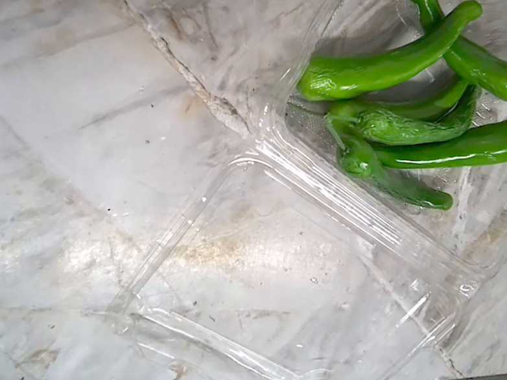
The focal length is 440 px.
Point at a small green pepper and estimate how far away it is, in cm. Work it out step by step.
Position in the image: (337, 78)
Endpoints: (298, 91), (461, 32)
Apparent size = sqrt((461 - 298)^2 + (91 - 32)^2) = 173 px
Physical size ≈ 9.8 cm
Depth = focal length * physical size / apparent size = 440 * 9.8 / 173 = 24.9 cm
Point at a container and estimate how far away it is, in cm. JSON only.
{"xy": [341, 281], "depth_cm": 28.7}
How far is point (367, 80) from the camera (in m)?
0.242
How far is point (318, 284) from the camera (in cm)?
28.3
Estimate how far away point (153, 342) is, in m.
0.259
